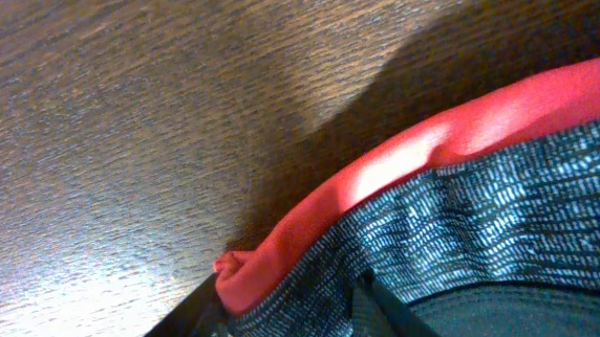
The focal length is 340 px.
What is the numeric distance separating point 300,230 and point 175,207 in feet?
0.123

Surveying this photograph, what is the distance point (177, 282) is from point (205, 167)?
39mm

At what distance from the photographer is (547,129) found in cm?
7.2

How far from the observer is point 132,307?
10.7 centimetres

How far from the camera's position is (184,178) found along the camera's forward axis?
9.1cm

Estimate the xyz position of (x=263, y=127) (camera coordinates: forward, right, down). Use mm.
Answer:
(85, -9, -10)

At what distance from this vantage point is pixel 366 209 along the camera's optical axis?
0.264ft

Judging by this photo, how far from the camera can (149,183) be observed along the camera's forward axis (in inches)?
3.62

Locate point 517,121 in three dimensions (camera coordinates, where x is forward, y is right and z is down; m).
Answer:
(0.072, 0.046, -0.010)

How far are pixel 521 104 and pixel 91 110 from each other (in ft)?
0.330

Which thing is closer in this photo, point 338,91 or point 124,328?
point 338,91

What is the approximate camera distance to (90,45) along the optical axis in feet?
0.262

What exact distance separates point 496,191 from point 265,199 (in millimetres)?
56

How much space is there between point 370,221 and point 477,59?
45mm

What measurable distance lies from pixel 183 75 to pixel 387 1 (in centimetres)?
5.0

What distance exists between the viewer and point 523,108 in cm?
7.1

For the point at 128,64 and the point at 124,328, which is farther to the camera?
the point at 124,328

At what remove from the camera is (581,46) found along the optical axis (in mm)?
76

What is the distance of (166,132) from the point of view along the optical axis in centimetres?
8.7

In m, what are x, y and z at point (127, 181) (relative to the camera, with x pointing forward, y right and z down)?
(0.092, -0.047, 0.004)

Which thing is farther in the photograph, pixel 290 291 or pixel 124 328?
pixel 124 328
